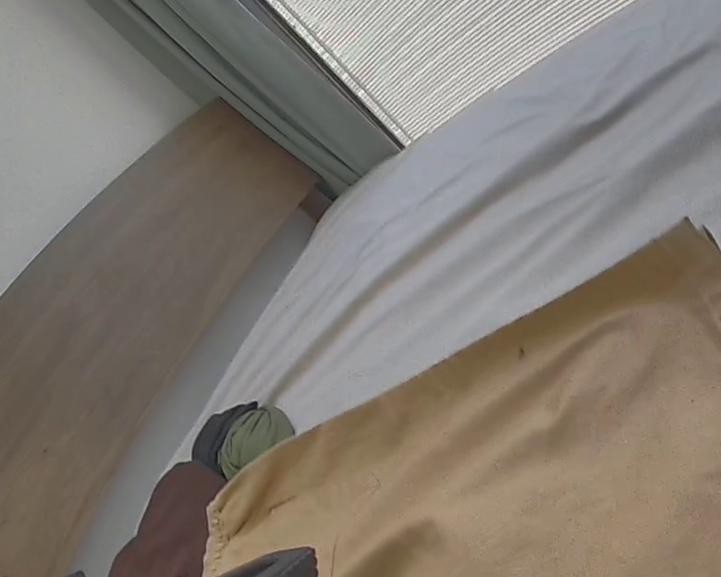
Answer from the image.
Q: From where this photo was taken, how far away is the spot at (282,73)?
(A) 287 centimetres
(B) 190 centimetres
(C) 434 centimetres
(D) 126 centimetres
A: D
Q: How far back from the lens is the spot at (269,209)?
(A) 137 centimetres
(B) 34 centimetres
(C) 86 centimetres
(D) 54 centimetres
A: A
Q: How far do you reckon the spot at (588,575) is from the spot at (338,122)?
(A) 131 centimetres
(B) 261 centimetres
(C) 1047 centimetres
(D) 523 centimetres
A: A
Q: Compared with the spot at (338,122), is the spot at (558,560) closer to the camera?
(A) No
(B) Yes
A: B
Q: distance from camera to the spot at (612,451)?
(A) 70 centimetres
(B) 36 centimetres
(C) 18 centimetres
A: C
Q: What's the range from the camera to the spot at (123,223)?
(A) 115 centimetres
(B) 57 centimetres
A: A
